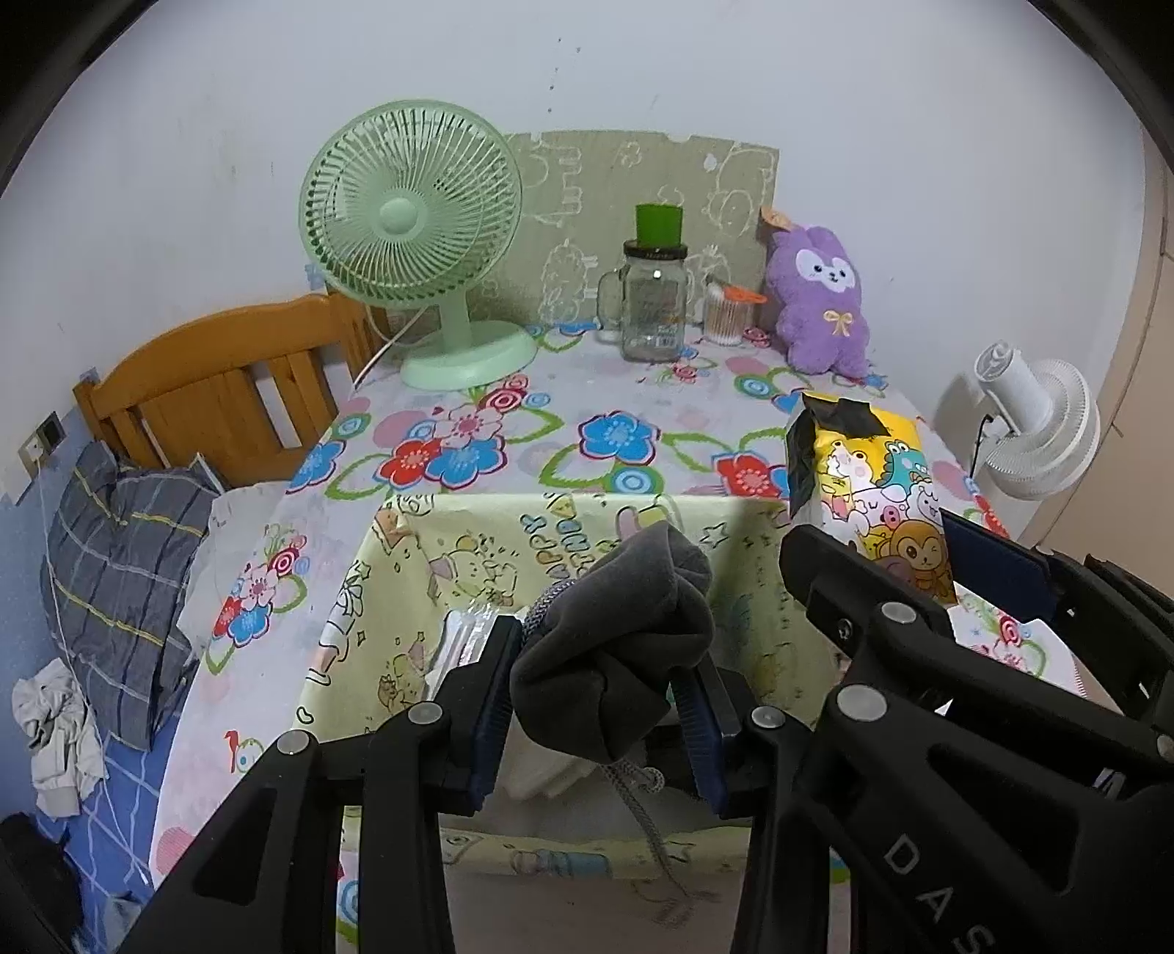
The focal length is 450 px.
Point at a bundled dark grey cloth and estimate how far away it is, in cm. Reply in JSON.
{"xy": [588, 680], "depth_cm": 8.4}
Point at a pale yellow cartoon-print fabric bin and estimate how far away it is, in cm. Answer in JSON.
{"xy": [434, 555], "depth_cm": 22.6}
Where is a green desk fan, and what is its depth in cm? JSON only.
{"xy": [409, 207], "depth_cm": 29.7}
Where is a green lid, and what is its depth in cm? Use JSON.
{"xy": [658, 223], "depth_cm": 40.5}
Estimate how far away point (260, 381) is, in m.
0.622
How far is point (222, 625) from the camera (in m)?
0.256
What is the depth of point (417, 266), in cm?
34.9
